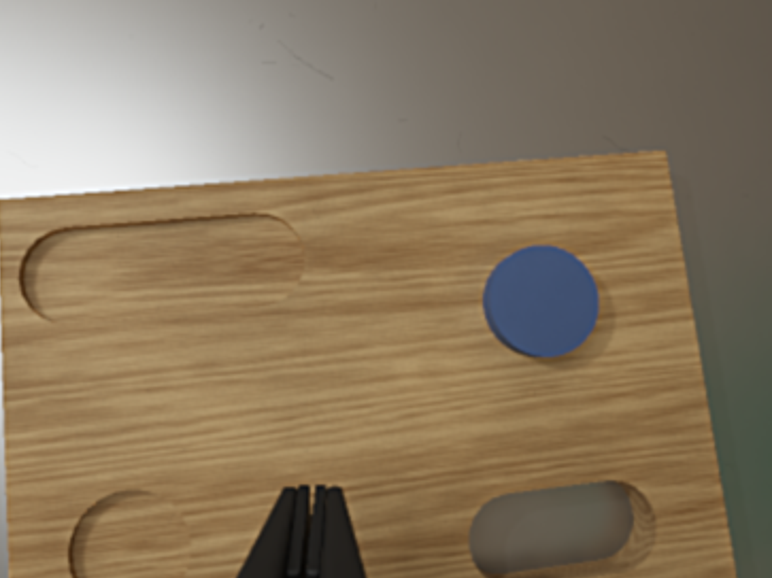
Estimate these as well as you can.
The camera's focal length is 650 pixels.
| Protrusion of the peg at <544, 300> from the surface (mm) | 7 mm |
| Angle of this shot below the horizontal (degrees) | 79° |
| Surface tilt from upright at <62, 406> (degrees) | 90° |
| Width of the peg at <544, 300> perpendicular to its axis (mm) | 30 mm |
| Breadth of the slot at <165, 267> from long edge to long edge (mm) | 25 mm |
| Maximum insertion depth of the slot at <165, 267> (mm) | 3 mm |
